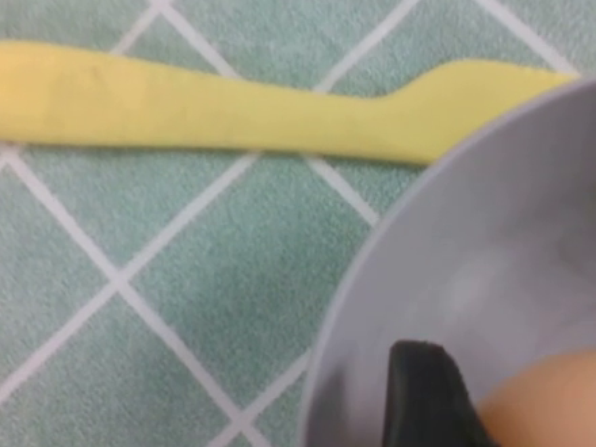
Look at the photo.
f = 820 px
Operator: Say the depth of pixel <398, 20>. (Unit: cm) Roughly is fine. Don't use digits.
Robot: twenty centimetres
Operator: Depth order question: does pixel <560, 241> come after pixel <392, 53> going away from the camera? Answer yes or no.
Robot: no
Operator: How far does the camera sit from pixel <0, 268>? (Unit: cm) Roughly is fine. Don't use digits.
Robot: twenty-one centimetres
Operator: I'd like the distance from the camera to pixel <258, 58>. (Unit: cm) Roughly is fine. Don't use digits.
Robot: twenty-one centimetres
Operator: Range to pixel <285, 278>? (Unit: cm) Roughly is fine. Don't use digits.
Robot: twenty centimetres
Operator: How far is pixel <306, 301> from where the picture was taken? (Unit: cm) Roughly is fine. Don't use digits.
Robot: nineteen centimetres
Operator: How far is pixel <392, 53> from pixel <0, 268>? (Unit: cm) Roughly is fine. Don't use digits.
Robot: eleven centimetres
